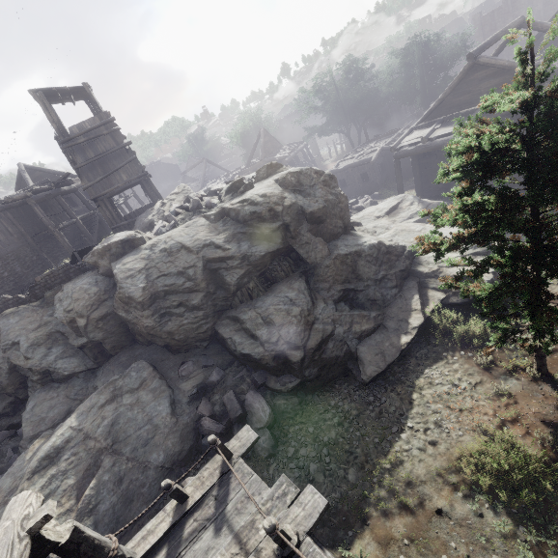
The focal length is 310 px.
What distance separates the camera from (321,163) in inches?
2057

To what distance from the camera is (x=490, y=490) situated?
6.79 meters

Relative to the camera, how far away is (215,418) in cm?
1064

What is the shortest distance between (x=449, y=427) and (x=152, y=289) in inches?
412

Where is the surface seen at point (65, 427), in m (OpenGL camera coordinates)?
(-6.61, -4.57, -9.41)

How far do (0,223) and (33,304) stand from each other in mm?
9063

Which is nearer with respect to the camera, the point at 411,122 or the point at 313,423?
the point at 313,423

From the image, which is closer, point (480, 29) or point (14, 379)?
point (14, 379)

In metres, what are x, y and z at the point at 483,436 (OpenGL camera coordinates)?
(5.03, -3.89, -7.71)

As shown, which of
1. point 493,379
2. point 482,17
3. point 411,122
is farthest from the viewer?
point 482,17

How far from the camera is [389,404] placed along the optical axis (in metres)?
9.43

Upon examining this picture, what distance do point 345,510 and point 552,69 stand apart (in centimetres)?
1015

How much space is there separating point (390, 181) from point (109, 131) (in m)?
22.9

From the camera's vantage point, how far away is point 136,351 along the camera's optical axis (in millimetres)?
12809

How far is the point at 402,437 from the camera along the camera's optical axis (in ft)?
27.6

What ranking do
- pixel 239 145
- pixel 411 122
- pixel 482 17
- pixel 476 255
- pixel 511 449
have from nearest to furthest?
pixel 511 449, pixel 476 255, pixel 411 122, pixel 239 145, pixel 482 17

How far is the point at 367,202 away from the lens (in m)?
23.0

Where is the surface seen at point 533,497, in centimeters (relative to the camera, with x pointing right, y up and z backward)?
(498, -428, -614)

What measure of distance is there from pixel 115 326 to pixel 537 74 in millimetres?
14726

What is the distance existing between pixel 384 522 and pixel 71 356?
13300 mm

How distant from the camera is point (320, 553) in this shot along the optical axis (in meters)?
4.68

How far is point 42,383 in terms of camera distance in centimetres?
1344
